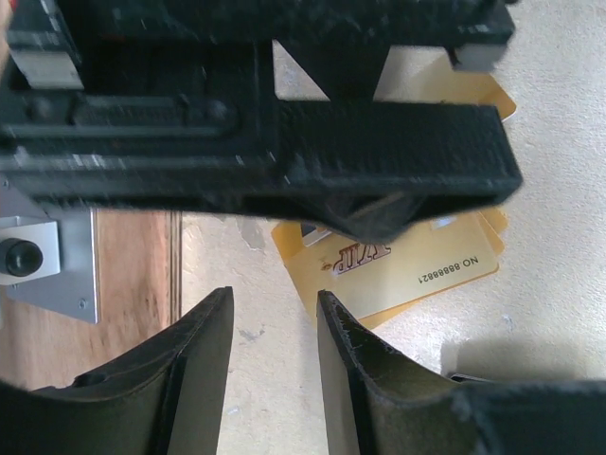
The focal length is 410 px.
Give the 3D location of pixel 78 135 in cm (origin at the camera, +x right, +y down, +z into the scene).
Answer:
(-3.8, -1.6, 6.8)

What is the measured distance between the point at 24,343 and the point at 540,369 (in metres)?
0.351

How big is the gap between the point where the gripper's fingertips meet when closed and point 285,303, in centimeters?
7.8

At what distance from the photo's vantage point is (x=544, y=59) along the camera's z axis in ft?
0.525

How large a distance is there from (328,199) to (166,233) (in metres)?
0.148

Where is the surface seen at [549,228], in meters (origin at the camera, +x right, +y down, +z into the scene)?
(0.101, 0.001, 0.167)

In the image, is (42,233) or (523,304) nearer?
(523,304)

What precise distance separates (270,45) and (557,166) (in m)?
0.137

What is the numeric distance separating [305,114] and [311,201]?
3.8 cm

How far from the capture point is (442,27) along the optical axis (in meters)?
0.072

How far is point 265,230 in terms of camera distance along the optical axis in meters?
0.223

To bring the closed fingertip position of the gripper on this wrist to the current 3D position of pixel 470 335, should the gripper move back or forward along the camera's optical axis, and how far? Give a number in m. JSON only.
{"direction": "forward", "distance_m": 0.038}

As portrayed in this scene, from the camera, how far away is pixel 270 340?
23.1 cm

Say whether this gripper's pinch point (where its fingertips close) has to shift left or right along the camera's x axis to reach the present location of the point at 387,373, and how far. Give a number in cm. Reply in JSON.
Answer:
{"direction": "right", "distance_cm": 2.7}

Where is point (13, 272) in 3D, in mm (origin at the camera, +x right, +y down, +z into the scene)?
(-167, 26, 229)

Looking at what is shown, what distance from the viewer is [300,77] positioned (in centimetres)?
20.2

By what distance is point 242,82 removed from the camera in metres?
0.077

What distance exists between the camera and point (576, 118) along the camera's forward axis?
158 mm

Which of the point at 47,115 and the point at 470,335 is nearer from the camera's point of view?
the point at 47,115

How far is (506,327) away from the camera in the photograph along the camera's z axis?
0.179 metres

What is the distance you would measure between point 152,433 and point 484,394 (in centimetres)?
5.1

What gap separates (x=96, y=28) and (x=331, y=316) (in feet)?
0.275

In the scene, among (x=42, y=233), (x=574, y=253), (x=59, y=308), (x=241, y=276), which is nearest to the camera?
(x=574, y=253)

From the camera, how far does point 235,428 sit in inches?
9.90

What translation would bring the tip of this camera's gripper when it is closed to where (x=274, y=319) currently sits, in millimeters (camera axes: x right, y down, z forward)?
(-6, 26, 81)

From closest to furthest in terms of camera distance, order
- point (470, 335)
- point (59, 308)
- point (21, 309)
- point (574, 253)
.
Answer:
1. point (574, 253)
2. point (470, 335)
3. point (59, 308)
4. point (21, 309)

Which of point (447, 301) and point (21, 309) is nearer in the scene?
point (447, 301)
